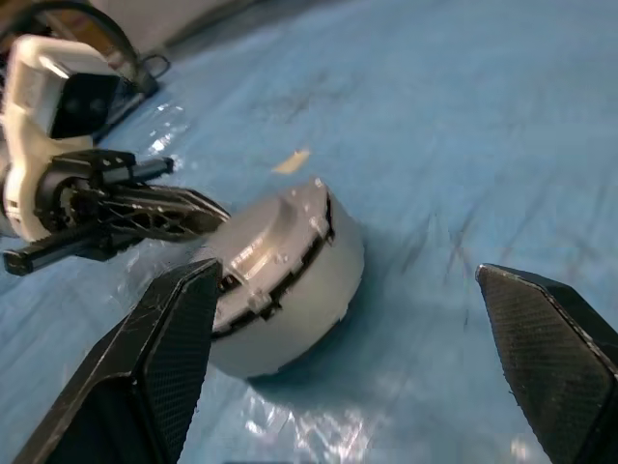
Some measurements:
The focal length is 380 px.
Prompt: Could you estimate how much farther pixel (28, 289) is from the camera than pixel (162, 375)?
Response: About 13.4 in

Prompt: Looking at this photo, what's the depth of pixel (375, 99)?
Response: About 10.8 in

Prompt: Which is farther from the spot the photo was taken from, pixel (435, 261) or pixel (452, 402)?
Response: Pixel (435, 261)

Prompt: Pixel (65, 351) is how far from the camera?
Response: About 11.0 in

